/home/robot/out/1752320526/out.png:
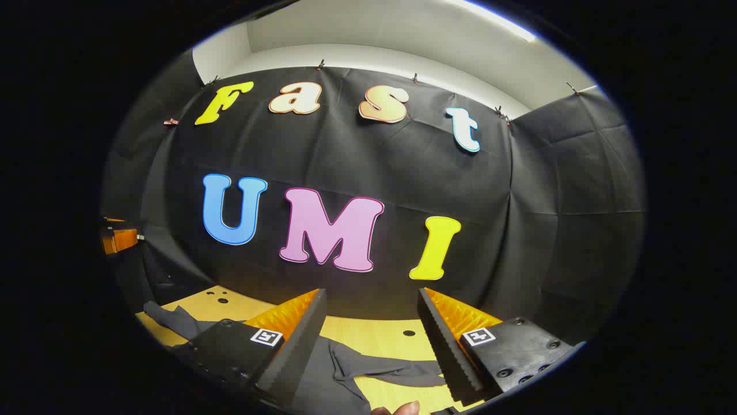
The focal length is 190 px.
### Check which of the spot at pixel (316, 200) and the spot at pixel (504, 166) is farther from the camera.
The spot at pixel (504, 166)

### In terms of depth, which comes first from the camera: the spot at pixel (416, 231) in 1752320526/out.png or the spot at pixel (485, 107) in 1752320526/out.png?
The spot at pixel (416, 231) in 1752320526/out.png

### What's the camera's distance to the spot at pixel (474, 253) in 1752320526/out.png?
0.750 metres

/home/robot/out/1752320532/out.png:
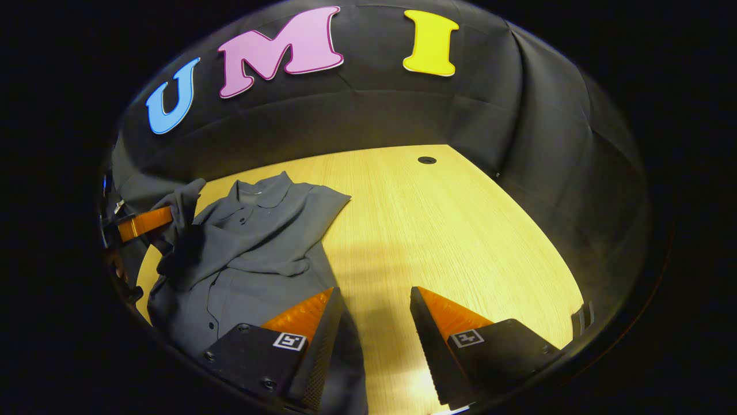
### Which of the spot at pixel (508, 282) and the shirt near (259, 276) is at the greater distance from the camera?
The shirt near (259, 276)

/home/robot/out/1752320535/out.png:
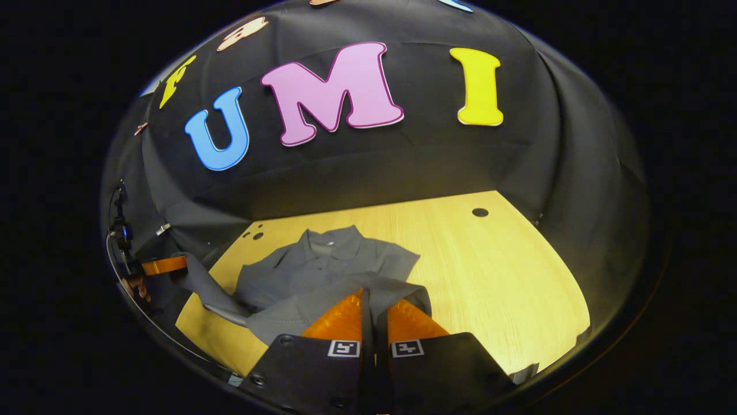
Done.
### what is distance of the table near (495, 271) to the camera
0.316 metres

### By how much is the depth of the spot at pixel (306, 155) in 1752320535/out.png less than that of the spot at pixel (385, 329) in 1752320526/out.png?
0.143 metres

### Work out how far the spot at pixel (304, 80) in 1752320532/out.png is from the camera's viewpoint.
0.344 metres

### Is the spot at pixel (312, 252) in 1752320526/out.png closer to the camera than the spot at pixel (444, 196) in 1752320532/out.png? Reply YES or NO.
NO

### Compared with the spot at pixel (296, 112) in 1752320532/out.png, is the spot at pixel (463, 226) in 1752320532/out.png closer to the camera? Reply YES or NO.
YES

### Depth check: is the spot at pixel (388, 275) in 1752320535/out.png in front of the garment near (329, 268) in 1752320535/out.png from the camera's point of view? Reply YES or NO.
YES

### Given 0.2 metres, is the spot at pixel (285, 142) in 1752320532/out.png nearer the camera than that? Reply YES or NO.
NO

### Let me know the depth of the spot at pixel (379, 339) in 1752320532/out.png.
0.165 metres

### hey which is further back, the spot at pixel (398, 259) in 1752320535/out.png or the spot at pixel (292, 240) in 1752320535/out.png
The spot at pixel (292, 240) in 1752320535/out.png

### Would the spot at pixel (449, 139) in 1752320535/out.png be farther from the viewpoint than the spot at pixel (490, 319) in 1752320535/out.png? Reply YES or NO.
YES

